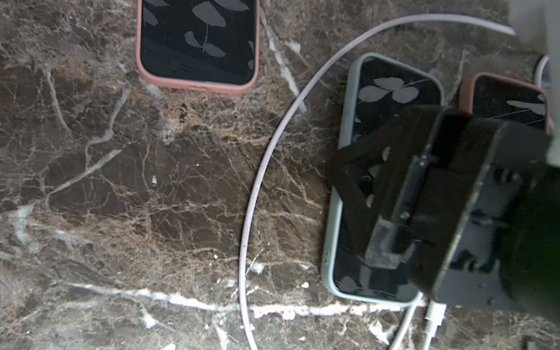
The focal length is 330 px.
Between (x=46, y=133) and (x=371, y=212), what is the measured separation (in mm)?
175

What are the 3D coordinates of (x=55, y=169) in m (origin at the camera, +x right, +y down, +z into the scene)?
(-0.126, -0.003, 0.166)

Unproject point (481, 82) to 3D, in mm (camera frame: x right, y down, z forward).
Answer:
(145, -62, 271)

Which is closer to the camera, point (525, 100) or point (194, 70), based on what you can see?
point (194, 70)

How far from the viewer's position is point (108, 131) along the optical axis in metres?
0.18

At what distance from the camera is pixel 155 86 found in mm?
193

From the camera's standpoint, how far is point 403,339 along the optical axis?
234 mm

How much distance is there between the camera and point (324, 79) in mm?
235

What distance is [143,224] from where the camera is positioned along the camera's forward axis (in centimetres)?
18.0

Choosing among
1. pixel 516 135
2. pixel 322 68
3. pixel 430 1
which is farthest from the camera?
pixel 430 1

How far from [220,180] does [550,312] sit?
15.4cm

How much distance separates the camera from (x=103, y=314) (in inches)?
6.47

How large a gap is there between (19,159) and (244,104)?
0.13 meters

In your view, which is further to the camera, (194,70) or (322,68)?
(322,68)

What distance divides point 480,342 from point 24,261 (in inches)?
12.19

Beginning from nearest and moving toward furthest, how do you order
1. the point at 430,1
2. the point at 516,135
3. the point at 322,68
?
the point at 516,135, the point at 322,68, the point at 430,1

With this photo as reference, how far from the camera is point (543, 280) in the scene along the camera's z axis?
11.6 cm

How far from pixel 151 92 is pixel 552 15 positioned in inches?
7.15

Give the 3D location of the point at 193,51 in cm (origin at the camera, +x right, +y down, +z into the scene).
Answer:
(-5.5, -7.2, 20.2)

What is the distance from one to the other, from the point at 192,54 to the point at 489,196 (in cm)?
16.6

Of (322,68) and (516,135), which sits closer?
(516,135)

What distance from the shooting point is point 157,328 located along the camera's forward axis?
174 mm

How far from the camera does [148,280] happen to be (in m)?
0.18
